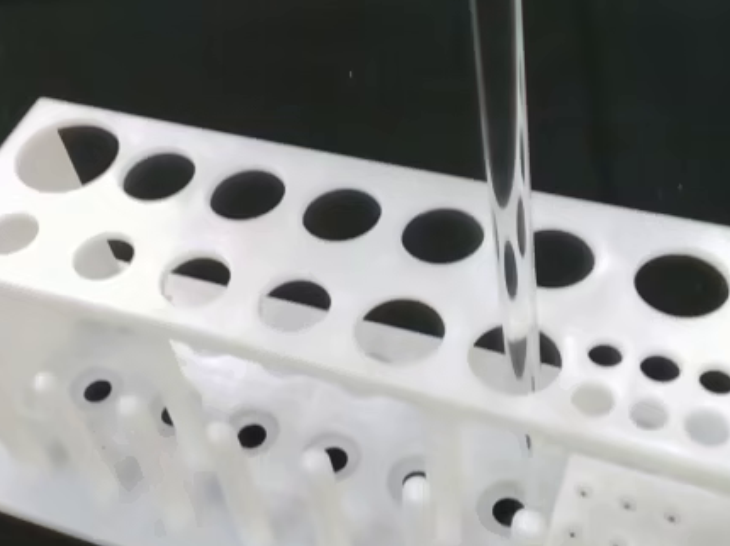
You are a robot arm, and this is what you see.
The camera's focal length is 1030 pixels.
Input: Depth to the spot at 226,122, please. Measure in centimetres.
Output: Approximately 44.5 cm.
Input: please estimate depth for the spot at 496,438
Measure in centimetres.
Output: Approximately 33.1 cm.
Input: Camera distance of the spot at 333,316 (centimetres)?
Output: Approximately 26.1 cm.
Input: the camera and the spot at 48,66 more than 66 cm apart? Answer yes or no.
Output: No.
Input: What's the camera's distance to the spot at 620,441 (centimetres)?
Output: Approximately 23.4 cm.
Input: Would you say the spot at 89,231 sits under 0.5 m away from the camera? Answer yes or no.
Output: Yes.
